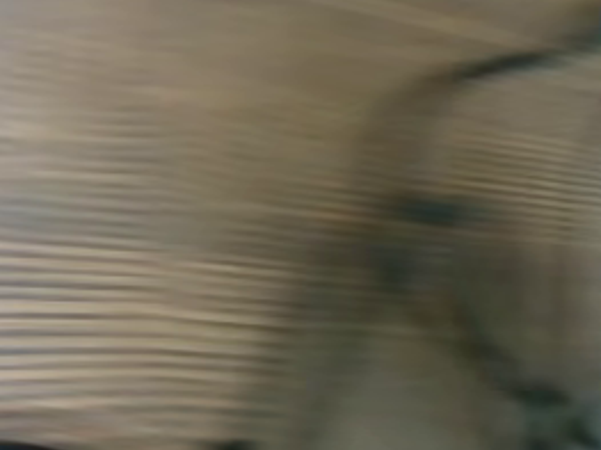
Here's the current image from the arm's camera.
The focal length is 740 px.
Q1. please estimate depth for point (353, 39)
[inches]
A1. 6.3

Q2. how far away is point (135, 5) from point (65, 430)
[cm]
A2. 7.9

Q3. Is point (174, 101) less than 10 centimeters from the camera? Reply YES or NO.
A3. NO

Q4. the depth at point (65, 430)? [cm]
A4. 14.7

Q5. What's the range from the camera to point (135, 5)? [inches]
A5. 5.8

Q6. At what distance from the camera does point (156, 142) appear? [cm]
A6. 14.9

